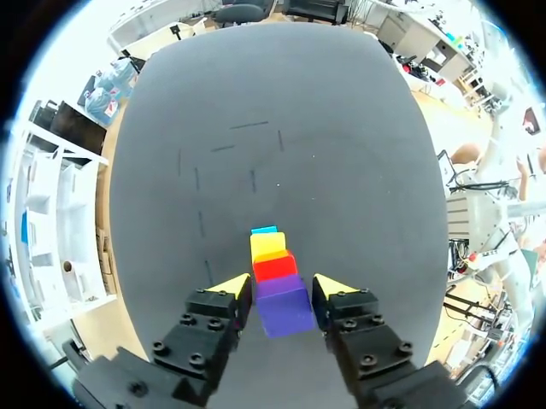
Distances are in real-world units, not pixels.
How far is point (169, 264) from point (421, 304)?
1.553ft

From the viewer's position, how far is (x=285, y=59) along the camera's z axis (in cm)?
28.0

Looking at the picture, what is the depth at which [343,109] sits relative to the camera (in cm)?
26.5

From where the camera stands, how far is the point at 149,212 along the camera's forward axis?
24.6 centimetres

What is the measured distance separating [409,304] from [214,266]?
35.7cm

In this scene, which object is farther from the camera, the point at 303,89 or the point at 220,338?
the point at 303,89

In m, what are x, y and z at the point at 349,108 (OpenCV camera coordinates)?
(0.134, -0.171, 0.265)

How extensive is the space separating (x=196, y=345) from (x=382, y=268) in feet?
0.928

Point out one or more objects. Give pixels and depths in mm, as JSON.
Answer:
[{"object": "purple cube", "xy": [284, 310], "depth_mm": 87}]

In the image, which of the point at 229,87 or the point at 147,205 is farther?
the point at 229,87

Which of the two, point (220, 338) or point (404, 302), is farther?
point (404, 302)

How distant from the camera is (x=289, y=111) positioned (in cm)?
26.4

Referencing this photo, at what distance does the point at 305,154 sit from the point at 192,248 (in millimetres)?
217

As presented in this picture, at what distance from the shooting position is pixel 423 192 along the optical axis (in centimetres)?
24.9

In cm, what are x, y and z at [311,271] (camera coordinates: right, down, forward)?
(5.4, 9.4, 23.7)

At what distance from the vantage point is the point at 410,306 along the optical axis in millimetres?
225

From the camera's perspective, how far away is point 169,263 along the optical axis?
0.780 ft

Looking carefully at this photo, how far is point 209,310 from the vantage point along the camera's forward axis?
0.211 feet
